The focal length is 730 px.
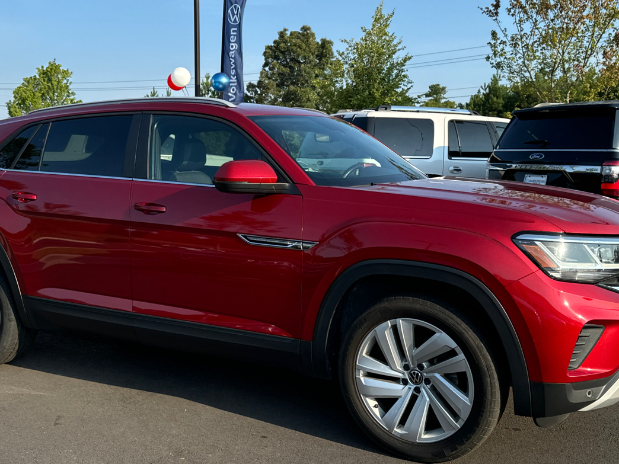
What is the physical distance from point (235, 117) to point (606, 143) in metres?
4.98

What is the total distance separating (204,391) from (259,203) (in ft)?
4.40

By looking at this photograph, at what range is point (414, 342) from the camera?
134 inches

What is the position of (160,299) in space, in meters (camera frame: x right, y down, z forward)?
(-0.82, 0.37, 4.03)

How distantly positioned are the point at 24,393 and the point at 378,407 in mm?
2197

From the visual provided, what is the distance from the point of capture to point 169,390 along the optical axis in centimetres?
442

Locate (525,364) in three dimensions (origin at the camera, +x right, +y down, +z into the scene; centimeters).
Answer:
(93, 57, 318)

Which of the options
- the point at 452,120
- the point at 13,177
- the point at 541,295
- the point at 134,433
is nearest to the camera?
the point at 541,295

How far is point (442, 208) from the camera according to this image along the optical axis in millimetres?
3364

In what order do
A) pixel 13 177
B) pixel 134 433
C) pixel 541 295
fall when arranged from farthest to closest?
pixel 13 177 > pixel 134 433 > pixel 541 295

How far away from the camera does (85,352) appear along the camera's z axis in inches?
207

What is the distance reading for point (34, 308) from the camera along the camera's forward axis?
4.52m

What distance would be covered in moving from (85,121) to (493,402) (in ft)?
9.70

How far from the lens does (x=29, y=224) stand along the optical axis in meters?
4.48

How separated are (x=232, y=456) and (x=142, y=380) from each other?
131 centimetres

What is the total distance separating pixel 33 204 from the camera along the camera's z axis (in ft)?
14.7

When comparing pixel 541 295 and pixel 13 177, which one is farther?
pixel 13 177

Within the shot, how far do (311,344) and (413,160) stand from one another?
796cm

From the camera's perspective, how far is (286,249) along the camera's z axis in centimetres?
362

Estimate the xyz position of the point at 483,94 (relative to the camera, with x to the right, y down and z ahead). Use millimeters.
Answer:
(15773, -12486, 65847)

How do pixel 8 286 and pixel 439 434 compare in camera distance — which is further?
pixel 8 286

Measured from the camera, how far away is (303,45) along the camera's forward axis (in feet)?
238

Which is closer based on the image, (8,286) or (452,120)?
(8,286)
